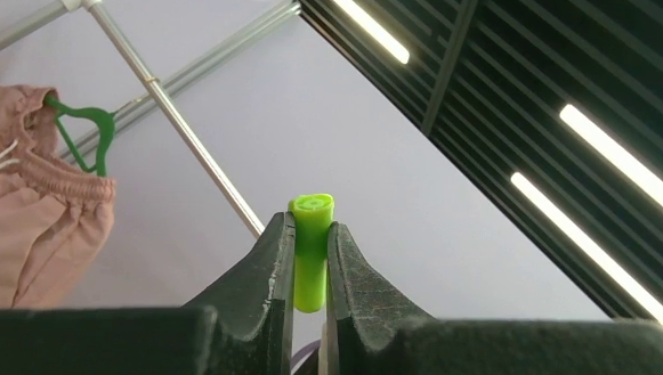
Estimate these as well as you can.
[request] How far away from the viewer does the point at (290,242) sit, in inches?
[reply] about 4.9 inches
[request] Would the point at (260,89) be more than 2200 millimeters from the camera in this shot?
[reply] nope
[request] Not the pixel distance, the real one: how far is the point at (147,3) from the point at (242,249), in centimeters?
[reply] about 47.0 centimeters
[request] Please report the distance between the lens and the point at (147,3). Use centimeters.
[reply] about 83.9 centimeters
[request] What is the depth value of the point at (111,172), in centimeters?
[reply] about 97.4 centimeters
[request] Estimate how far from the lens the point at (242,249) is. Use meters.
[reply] about 0.920 meters
